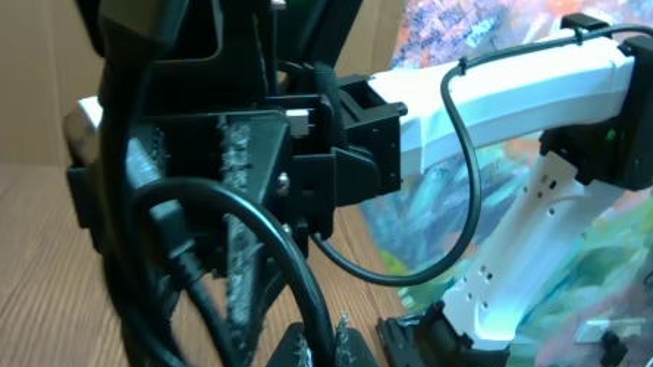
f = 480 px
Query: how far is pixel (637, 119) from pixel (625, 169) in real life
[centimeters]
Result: 4.2 cm
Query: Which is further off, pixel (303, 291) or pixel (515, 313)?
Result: pixel (515, 313)
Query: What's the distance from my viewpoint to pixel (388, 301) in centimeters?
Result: 74.3 cm
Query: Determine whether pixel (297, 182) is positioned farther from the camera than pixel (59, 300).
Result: no
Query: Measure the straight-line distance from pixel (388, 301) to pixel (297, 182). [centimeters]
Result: 58.9 cm
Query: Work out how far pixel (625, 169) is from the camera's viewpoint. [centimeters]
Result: 36.5 cm
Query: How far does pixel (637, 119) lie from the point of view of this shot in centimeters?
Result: 34.3 cm
